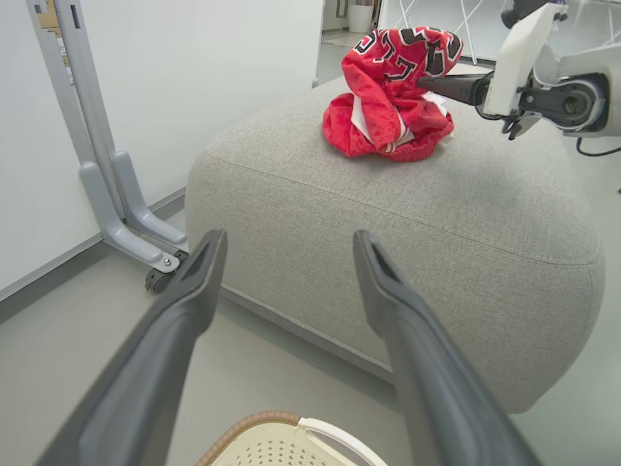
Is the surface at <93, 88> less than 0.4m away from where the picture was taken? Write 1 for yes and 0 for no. 0
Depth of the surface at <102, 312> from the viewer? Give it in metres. 0.577m
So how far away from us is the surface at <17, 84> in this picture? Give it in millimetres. 424mm
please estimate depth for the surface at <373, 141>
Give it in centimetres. 37.0cm
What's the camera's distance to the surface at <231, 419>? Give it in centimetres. 47.0cm
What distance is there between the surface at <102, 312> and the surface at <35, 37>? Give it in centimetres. 48.5cm
